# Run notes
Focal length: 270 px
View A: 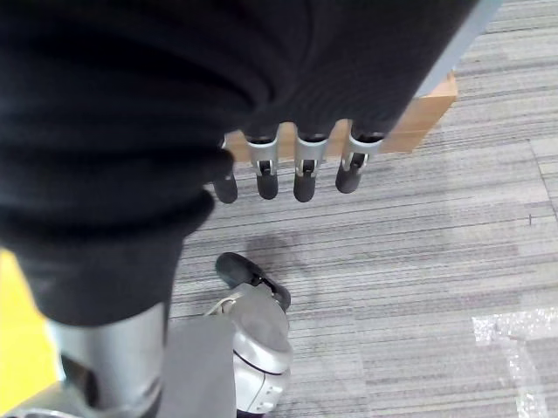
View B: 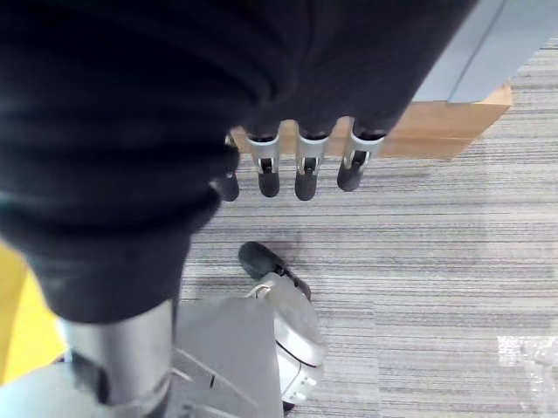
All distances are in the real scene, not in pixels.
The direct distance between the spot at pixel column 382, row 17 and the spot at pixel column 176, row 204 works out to 6.3 cm.
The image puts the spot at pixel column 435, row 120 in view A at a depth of 55.1 cm.
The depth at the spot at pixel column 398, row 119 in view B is 12.2 cm.
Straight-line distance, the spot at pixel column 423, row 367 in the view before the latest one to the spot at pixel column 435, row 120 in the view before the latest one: 47.9 cm.
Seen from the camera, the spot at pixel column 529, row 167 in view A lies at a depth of 63.7 cm.
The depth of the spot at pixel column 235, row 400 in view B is 12.8 cm.
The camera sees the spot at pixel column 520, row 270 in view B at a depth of 57.3 cm.
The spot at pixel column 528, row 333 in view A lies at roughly 54.5 cm from the camera.
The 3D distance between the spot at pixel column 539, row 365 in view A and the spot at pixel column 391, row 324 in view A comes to 27.8 cm.
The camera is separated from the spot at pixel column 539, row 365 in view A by 52.7 cm.
